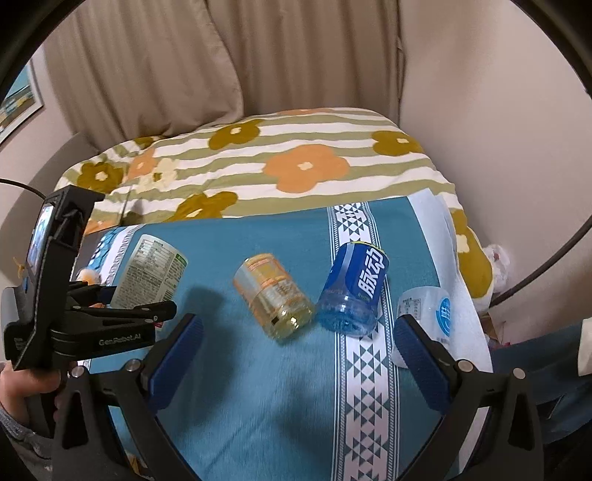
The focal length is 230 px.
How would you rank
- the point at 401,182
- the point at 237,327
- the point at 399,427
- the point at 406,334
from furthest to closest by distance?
the point at 401,182 → the point at 237,327 → the point at 399,427 → the point at 406,334

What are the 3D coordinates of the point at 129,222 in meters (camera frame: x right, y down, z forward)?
(-0.661, -0.128, 0.717)

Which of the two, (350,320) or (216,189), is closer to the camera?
(350,320)

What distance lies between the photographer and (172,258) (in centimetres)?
20.6

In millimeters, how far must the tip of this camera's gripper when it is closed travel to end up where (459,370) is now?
91

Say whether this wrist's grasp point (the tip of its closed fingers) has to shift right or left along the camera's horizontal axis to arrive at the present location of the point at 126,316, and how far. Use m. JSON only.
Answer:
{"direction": "left", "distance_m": 0.138}

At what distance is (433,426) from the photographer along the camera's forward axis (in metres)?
0.161

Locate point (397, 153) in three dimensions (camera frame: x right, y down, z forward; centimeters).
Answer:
(37.4, -37.8, 73.8)

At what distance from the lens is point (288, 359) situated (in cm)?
23.6

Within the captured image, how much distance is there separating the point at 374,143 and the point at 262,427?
3.105 ft

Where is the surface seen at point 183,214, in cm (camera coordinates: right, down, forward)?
(-38.7, -13.6, 69.9)

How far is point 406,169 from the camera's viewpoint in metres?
0.666

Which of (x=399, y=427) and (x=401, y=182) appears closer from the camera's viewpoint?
(x=399, y=427)

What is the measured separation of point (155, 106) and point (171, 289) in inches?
61.05

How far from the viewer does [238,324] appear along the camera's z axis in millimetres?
266

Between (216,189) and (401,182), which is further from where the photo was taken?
(216,189)

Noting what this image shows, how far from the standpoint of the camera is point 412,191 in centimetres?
59.1

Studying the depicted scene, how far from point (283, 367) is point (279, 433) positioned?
0.078 metres

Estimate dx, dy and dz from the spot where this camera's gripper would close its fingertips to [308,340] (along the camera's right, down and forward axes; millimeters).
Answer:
(11, 61, 116)

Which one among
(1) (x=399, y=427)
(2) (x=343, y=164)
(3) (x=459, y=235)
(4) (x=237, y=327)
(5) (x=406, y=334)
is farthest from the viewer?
(2) (x=343, y=164)

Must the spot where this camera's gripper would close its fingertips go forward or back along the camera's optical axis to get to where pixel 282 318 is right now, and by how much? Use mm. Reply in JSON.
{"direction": "forward", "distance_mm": 82}

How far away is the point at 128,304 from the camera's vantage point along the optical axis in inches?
6.65

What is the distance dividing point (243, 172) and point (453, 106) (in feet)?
3.165

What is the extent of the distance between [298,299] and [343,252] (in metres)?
0.072

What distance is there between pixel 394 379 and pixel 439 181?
62.3 centimetres

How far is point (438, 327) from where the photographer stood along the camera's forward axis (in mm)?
175

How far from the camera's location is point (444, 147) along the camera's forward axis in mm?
842
